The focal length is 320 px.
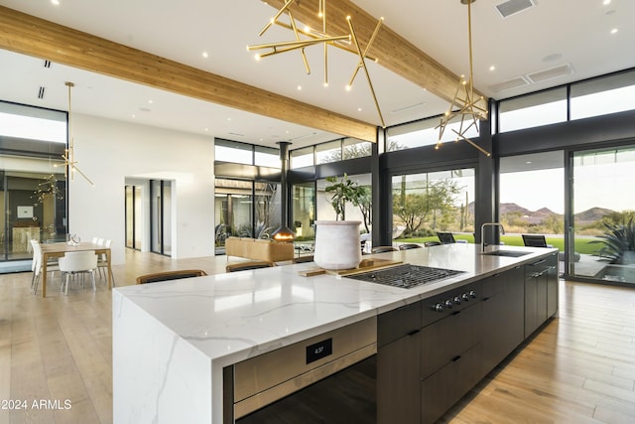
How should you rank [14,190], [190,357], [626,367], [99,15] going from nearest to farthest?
[190,357], [626,367], [99,15], [14,190]

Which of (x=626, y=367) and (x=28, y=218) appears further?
(x=28, y=218)

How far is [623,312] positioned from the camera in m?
4.04

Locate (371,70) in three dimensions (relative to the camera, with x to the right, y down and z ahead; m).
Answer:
(0.88, -2.31, 5.13)

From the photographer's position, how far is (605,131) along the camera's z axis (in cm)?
545

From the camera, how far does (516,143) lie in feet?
21.0

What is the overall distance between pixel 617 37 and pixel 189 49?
5970 mm

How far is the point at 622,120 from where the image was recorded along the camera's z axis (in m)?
5.31

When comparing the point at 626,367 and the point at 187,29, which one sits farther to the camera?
the point at 187,29

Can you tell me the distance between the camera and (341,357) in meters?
1.18

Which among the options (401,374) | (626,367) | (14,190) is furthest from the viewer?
(14,190)

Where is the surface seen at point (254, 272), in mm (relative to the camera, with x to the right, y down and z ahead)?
(-430, 413, 2148)

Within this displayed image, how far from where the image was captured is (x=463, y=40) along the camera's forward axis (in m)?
4.40

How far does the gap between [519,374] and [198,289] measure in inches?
99.5

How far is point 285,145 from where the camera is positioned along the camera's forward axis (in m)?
11.0

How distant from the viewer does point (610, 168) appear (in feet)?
18.2

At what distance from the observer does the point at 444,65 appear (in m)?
5.20

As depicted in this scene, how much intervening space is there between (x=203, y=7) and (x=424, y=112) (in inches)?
215

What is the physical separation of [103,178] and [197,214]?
103 inches

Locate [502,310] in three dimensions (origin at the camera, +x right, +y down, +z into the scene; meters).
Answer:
(1.45, 0.77, 2.47)

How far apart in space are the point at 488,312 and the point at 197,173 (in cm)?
903

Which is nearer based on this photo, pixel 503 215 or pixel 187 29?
pixel 187 29

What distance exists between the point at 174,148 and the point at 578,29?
9.06 meters
